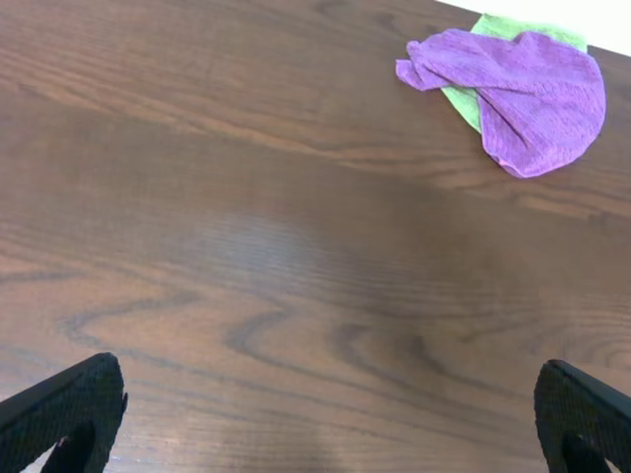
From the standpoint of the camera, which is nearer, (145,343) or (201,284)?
(145,343)

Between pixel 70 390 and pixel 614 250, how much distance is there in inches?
23.30

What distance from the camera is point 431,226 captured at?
47.1 centimetres

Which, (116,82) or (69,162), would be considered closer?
(69,162)

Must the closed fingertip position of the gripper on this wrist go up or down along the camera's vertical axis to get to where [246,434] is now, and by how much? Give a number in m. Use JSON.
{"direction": "down", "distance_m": 0.128}

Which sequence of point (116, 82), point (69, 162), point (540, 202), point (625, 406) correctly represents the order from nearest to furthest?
point (625, 406) < point (69, 162) < point (116, 82) < point (540, 202)

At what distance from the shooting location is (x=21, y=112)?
0.436m

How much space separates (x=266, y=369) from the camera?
0.376 m

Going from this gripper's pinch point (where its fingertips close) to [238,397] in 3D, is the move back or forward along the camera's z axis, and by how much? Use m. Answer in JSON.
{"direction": "forward", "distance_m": 0.267}

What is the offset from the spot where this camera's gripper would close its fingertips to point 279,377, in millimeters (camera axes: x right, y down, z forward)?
(-33, 89, 280)

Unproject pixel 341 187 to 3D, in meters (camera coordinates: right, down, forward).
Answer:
(0.028, -0.054, 0.470)

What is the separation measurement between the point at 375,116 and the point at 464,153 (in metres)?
0.120

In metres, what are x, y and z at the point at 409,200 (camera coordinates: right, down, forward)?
(0.106, -0.041, 0.480)

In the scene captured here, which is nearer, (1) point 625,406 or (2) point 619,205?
(1) point 625,406

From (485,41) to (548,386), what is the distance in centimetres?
61.0

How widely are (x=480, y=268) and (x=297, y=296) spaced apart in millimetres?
204

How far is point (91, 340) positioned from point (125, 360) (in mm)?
33

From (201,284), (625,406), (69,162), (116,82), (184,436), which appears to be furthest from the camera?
(116,82)

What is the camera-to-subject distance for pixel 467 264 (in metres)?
0.459

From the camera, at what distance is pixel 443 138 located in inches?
20.83

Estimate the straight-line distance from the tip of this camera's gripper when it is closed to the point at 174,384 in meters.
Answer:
0.302

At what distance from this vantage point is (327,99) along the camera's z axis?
20.49 inches

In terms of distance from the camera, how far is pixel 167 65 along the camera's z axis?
0.496 m

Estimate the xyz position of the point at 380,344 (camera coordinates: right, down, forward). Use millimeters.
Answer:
(62, 103, 404)

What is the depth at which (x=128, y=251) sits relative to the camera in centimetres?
39.7

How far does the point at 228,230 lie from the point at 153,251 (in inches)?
2.83

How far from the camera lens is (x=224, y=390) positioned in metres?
0.363
